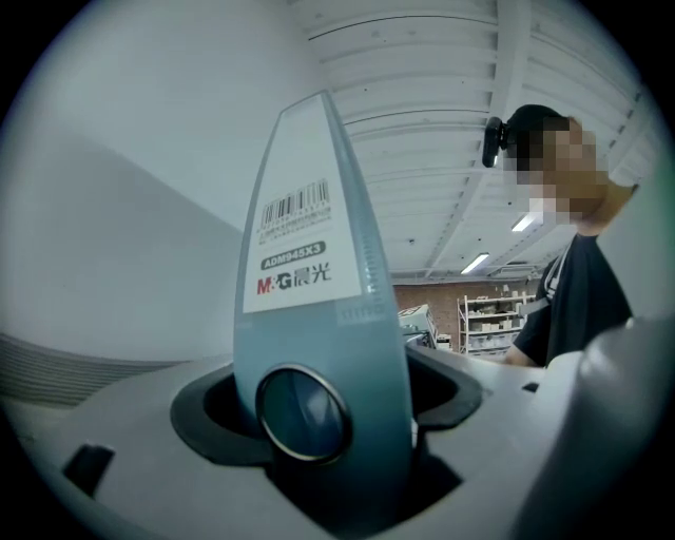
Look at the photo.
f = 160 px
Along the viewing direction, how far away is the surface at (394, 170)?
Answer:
154 cm
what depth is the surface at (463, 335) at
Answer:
382 cm
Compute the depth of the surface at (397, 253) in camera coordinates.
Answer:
348 cm
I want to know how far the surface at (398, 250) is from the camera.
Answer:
335 cm
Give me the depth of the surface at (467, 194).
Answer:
153 cm
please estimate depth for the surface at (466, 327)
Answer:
368 cm
